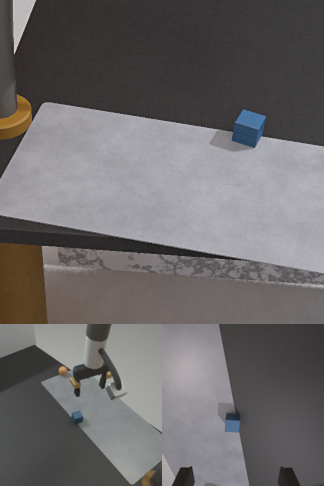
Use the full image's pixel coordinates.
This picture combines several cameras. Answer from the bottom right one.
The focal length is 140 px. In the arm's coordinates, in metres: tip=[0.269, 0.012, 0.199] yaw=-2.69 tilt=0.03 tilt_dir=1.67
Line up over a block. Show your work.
Block: at (232, 423)
Going straight down, the gripper lands at: (237, 389)
Offset right in the image: about -0.012 m
Offset up in the image: about -0.073 m
Image right, in the arm's axes = (cos(yaw), sin(yaw)) = (cos(-2.69), sin(-2.69)) = (-0.900, -0.436)
Image up, in the arm's axes = (-sin(yaw), cos(yaw)) = (0.436, -0.900)
Move = offset right * image right + offset up * image up = -0.012 * (-0.900, -0.436) + (-0.073) * (0.436, -0.900) = (-0.021, 0.071) m
New position = tip + move = (0.269, 0.012) + (-0.021, 0.071) = (0.248, 0.083) m
Length of the move = sqrt((-0.021)^2 + 0.071^2) = 0.074 m
Lined up already (within 0.02 m)? 0.074 >= 0.02, so no
